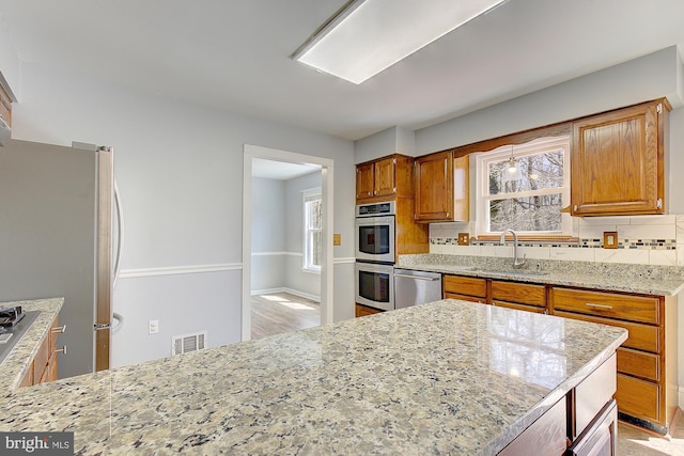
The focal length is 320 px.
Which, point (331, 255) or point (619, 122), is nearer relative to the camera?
point (619, 122)

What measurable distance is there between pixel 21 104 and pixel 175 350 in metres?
2.16

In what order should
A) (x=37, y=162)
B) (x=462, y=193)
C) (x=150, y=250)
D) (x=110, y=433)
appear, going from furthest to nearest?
(x=462, y=193) > (x=150, y=250) > (x=37, y=162) > (x=110, y=433)

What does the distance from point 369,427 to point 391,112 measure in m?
3.03

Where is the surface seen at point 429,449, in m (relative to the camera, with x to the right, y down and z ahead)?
(0.13, 0.33, 0.48)

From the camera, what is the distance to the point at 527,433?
65 cm

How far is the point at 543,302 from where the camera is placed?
2.38 m

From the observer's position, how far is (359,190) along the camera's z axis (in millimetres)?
4012

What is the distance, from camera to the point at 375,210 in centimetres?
378

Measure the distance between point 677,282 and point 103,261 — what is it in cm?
354

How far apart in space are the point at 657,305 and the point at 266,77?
2960 mm

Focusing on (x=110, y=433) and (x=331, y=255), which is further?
(x=331, y=255)

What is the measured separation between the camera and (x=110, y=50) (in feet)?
6.89

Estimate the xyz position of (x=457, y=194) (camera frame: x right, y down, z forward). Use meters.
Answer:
(1.22, -0.35, 3.42)

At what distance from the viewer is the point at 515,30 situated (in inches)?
73.4

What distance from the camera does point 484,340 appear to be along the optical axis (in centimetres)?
99

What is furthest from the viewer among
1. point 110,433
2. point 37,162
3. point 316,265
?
point 316,265

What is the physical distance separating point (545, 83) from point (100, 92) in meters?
3.48

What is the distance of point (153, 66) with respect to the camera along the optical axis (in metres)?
2.31

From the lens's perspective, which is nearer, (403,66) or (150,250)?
(403,66)

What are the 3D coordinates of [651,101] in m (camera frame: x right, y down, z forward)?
(2.05, -0.84, 2.15)

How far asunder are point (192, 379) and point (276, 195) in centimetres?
656

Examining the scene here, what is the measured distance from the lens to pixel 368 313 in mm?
3807
